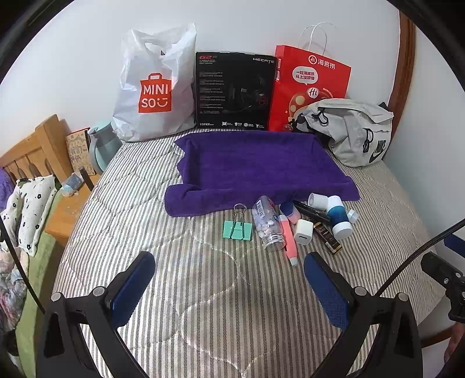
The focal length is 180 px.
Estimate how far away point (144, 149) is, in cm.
42.7
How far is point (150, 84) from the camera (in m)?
0.330
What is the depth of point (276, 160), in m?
0.400
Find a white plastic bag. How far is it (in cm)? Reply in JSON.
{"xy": [154, 105], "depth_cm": 36.6}
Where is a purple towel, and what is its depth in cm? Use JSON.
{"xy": [225, 168], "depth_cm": 36.9}
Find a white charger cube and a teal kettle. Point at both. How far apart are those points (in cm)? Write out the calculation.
White charger cube: at (304, 227), depth ≈ 25.4 cm
Teal kettle: at (105, 143), depth ≈ 43.9 cm
Difference across the image ≈ 54.9 cm
Depth difference = 43.9 - 25.4 = 18.5 cm
Total distance = √(difference across the image² + depth difference²) = √(54.9² + 18.5²) = 57.9 cm
